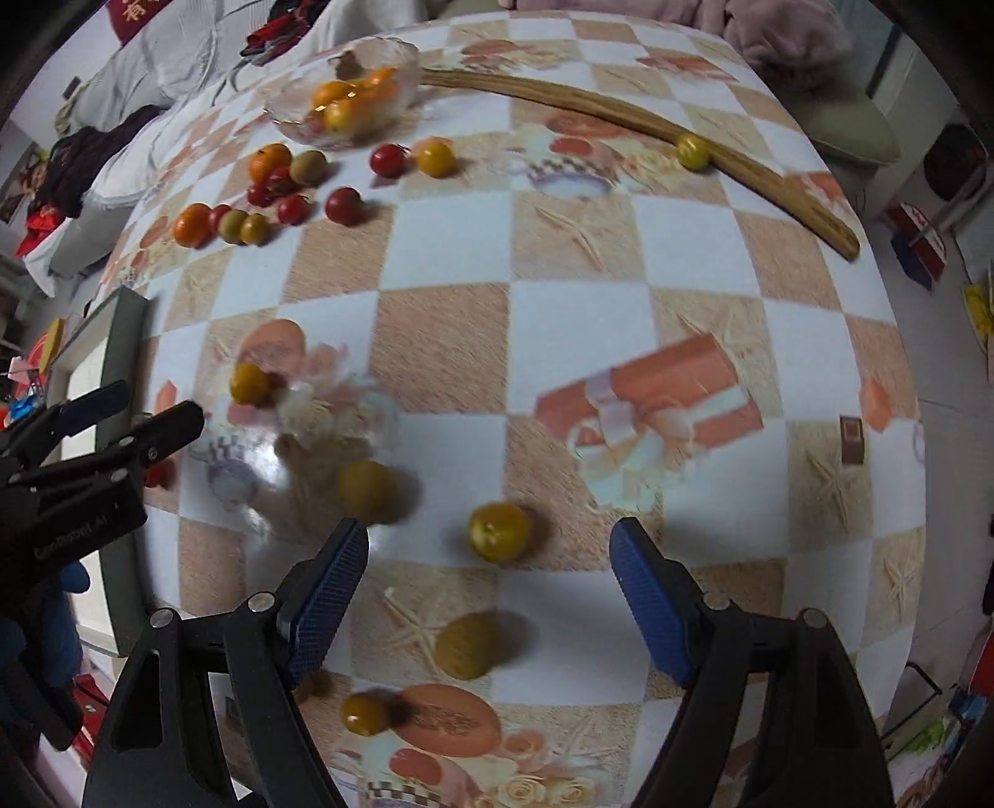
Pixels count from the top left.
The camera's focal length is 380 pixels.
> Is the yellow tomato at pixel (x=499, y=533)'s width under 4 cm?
Yes
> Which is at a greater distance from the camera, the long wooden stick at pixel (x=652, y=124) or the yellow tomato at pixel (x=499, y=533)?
The long wooden stick
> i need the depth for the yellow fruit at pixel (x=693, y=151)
15.8 cm
